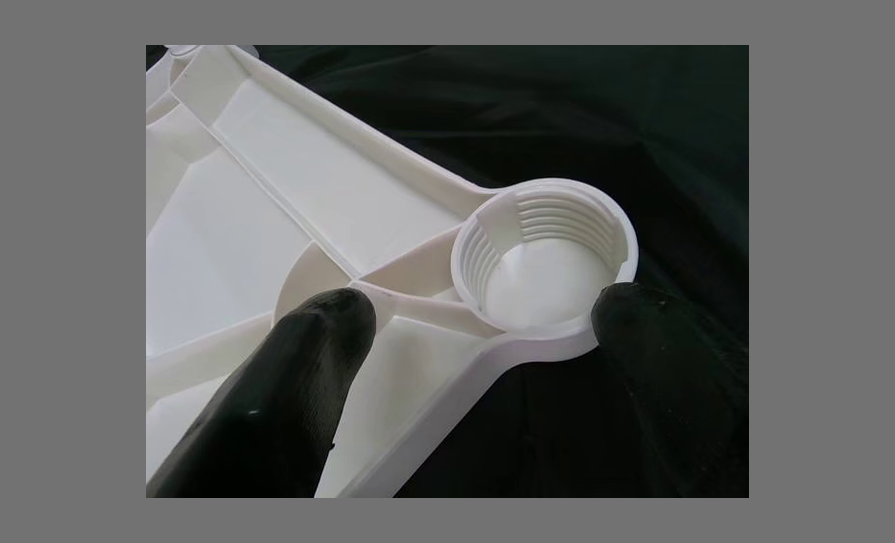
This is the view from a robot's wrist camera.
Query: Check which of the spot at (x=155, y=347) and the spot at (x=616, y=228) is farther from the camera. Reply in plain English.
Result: The spot at (x=155, y=347) is the more distant one.
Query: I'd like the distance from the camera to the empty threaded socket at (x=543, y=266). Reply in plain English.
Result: I'd say 13.7 cm.
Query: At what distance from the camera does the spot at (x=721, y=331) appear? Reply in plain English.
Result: Close to 6.6 cm.
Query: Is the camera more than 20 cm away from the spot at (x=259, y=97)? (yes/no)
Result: yes
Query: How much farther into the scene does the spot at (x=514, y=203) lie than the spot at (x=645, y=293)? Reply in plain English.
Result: Approximately 5.2 cm.
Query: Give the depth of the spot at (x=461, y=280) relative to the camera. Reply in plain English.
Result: Close to 12.9 cm.
